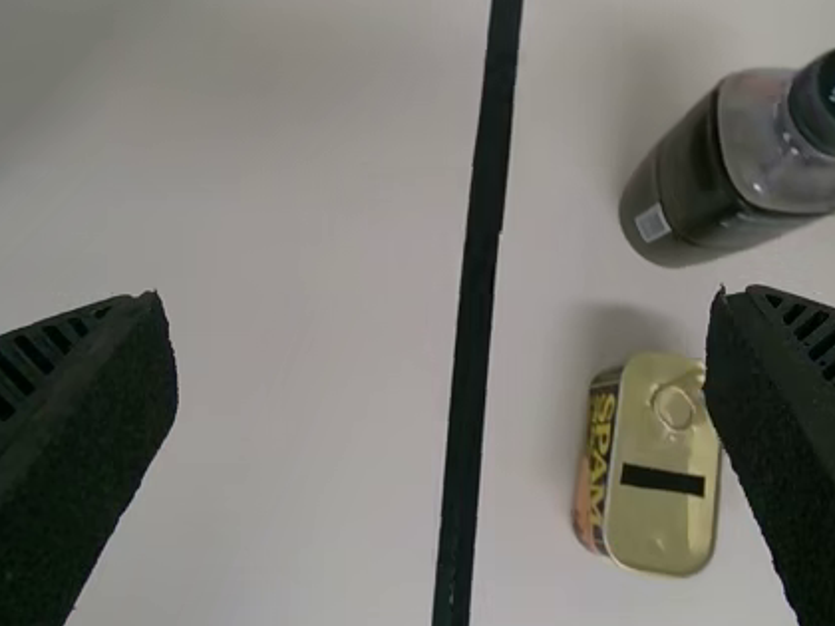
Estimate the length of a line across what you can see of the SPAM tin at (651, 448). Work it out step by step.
True size ≈ 9.9 cm
Endpoints: (638, 571), (662, 354)
Size in the image = sqrt((662 - 638)^2 + (571 - 354)^2) = 218 px
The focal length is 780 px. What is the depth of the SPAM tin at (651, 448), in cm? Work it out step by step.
Distance = focal length * true size / size in the image = 780 * 9.9 / 218 = 35.4 cm
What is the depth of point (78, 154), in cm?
37.7
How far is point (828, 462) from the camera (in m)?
0.078
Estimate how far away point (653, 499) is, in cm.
35.8
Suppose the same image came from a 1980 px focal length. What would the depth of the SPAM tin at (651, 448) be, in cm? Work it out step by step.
Distance = focal length * true size / size in the image = 1980 * 9.9 / 218 = 89.9 cm
